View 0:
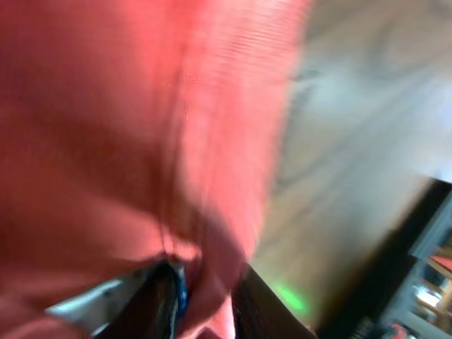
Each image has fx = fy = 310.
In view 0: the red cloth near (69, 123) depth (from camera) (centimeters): 8.0
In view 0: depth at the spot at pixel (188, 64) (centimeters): 9.9
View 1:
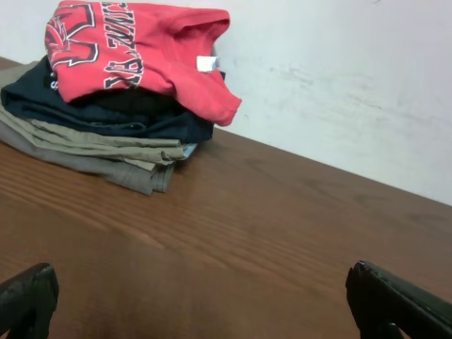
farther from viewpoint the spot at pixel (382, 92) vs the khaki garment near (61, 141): spot at pixel (382, 92)
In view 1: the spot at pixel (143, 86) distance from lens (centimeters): 36.5
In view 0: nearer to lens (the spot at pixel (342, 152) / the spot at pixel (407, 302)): spot at pixel (342, 152)
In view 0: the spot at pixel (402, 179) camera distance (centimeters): 27.7
